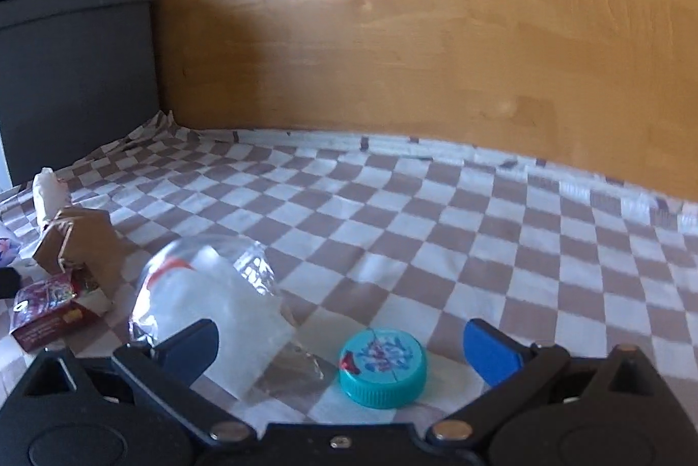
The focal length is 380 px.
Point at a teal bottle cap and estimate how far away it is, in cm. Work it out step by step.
Location: (383, 367)
Edges: (338, 366), (427, 372)
Span in pixels = √((427 - 338)² + (372 - 366)²) = 89 px
Physical span ≈ 4.7 cm
Distance = focal length × physical span / span in pixels = 380 × 4.7 / 89 = 20.1 cm
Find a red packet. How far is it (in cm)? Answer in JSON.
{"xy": [56, 313], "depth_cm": 21.0}
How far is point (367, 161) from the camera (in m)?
0.47
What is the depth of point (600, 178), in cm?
36.4
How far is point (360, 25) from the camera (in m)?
0.44
